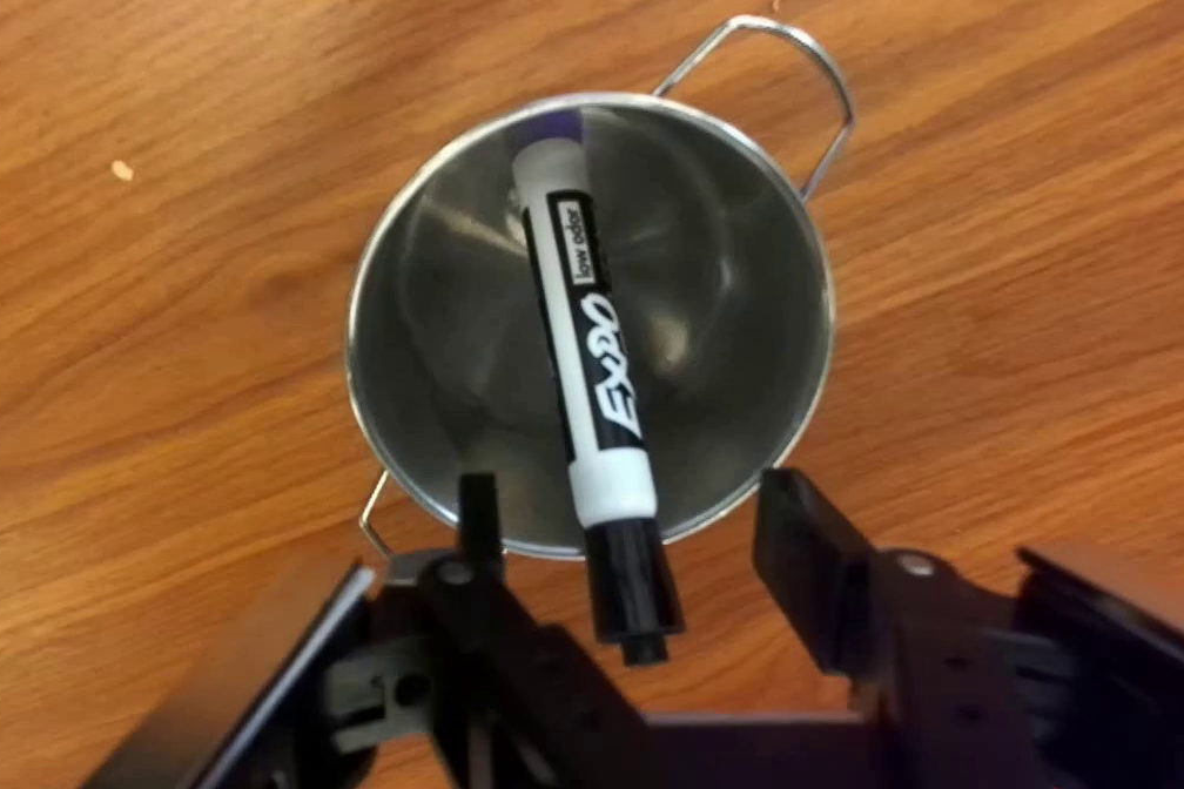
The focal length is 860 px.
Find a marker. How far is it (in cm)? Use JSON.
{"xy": [633, 594], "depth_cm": 16.0}
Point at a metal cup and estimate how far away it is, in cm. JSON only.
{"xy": [711, 244], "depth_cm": 21.9}
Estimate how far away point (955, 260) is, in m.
0.22
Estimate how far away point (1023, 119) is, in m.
0.21
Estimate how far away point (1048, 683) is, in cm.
11.5
